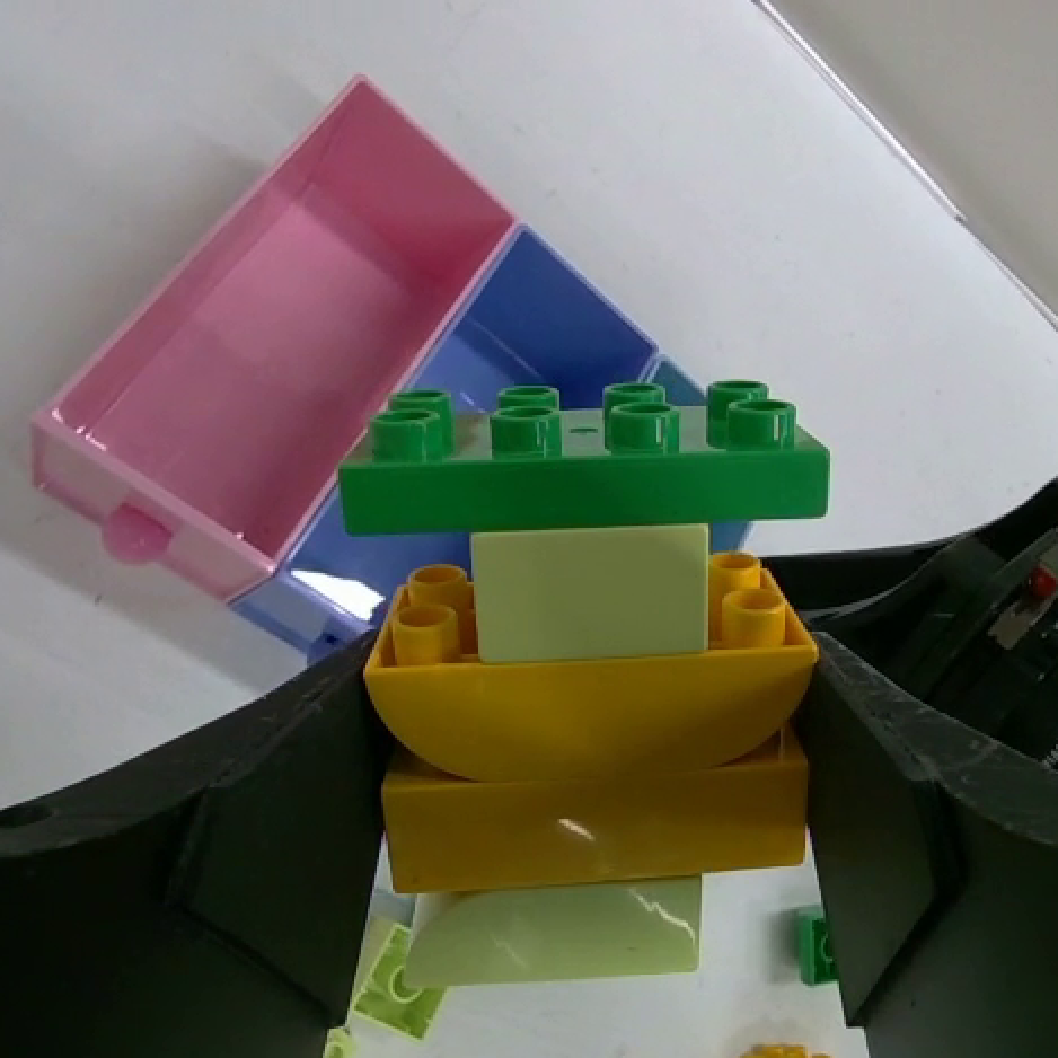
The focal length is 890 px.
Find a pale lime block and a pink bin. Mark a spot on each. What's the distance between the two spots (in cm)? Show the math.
Pale lime block: at (614, 592), depth ~ 11.9 cm
Pink bin: at (199, 438), depth ~ 31.9 cm
Offset in the image plane ~ 16.1 cm
Depth offset = 31.9 - 11.9 = 20.0 cm
Total distance = sqrt(offset in the image plane**2 + depth offset**2) = sqrt(16.1**2 + 20.0**2) = 25.7 cm
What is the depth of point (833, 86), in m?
0.59
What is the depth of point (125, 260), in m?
0.32
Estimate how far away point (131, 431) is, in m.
0.31
